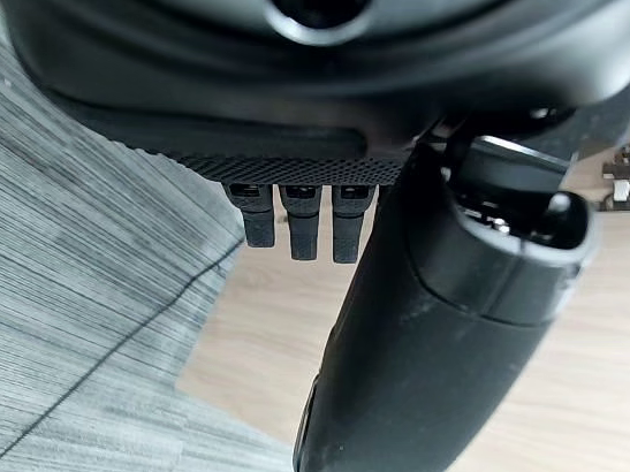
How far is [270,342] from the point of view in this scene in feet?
2.070

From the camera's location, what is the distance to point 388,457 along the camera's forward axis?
0.080m

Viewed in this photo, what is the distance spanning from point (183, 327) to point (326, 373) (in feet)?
2.430

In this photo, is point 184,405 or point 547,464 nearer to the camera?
point 547,464

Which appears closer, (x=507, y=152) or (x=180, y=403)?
(x=507, y=152)

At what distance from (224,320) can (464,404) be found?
27.82 inches

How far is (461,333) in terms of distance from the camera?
61 mm

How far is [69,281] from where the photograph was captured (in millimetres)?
599

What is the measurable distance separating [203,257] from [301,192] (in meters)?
0.687

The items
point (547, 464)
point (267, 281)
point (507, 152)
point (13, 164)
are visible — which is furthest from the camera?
point (267, 281)

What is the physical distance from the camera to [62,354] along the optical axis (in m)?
0.600

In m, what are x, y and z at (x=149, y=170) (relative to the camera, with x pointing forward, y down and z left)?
(0.683, -0.123, 0.314)

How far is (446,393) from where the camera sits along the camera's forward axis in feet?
0.220

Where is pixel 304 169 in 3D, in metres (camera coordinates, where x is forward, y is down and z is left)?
(0.091, -0.017, 0.003)

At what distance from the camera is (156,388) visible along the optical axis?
71.9 cm

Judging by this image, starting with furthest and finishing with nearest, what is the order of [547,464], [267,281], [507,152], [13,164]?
[267,281], [13,164], [547,464], [507,152]

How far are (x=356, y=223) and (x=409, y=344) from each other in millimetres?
96

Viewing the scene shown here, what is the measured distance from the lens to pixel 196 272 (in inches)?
30.37

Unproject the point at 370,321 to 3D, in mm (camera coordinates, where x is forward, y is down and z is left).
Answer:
(70, 18, -11)

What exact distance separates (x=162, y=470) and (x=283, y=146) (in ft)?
2.956

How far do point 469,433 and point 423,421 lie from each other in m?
0.012

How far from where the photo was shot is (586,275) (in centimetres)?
38.5
